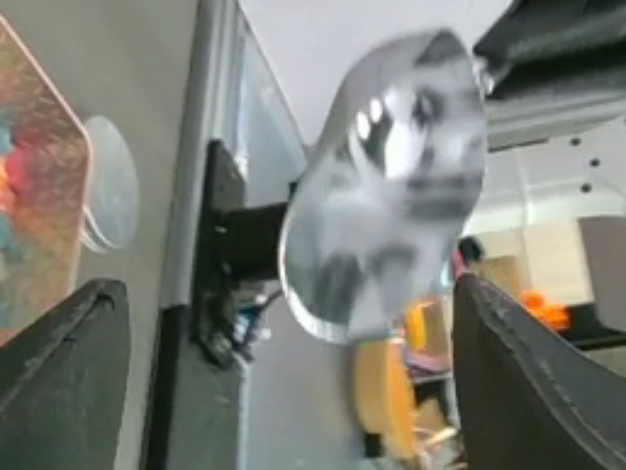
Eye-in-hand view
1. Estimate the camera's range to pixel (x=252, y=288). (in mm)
792
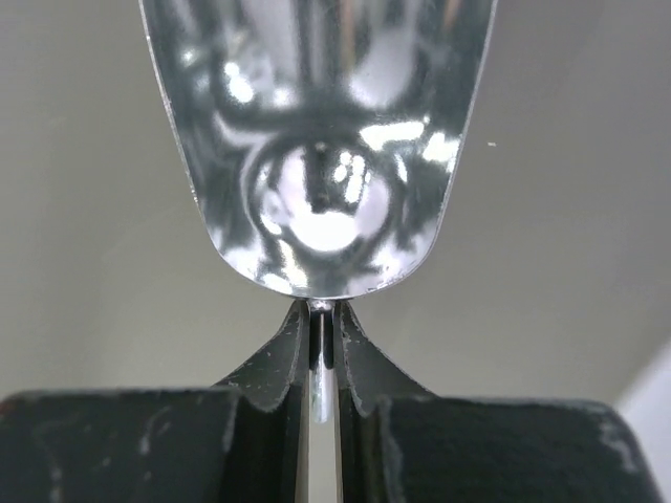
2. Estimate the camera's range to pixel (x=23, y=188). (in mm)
152
